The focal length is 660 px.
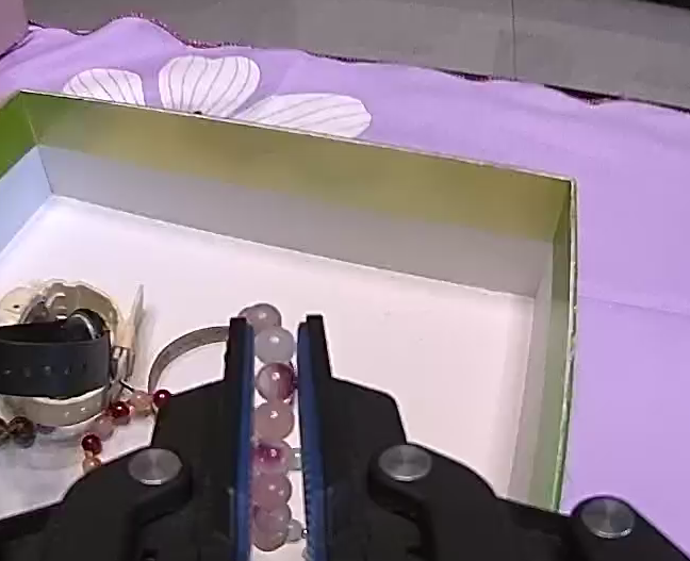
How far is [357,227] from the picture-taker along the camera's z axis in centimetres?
30.4

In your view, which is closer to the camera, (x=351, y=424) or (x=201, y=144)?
(x=351, y=424)

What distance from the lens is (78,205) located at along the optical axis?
346 mm

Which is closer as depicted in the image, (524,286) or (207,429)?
(207,429)

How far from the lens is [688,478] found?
0.24 meters

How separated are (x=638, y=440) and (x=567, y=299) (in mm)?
91

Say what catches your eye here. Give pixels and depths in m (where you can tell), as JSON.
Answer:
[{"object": "pale pink bead bracelet", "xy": [274, 416]}, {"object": "black watch", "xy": [43, 356], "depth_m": 0.194}]

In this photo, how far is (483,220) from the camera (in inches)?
11.10

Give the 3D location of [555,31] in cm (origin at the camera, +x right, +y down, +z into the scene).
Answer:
(53.0, -59.1, 146.9)

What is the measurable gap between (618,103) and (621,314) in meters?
0.20

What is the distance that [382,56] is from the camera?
4.553ft

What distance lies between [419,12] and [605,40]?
479 millimetres

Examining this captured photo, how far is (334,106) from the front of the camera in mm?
425

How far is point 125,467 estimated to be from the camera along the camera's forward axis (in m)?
0.08

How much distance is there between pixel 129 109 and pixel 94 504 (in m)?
0.25

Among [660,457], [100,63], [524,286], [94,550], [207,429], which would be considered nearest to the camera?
[94,550]

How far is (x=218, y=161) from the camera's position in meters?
0.30

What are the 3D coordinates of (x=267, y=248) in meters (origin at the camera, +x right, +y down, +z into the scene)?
(-0.039, -0.016, 0.328)
